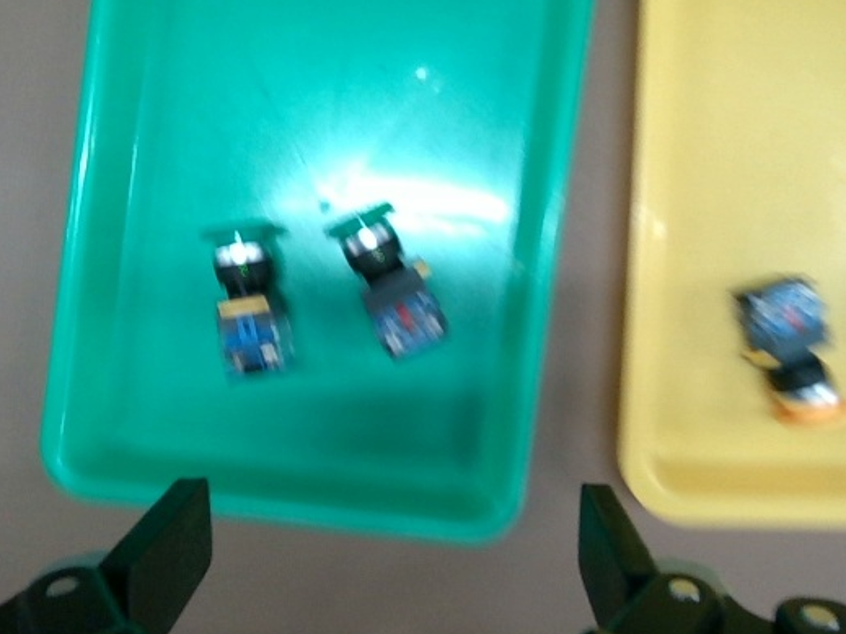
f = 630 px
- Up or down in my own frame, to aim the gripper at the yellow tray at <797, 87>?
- up
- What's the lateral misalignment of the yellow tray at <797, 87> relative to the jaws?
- 21.5 cm right
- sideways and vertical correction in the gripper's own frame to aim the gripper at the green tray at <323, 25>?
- 5.3 cm left, 17.2 cm up
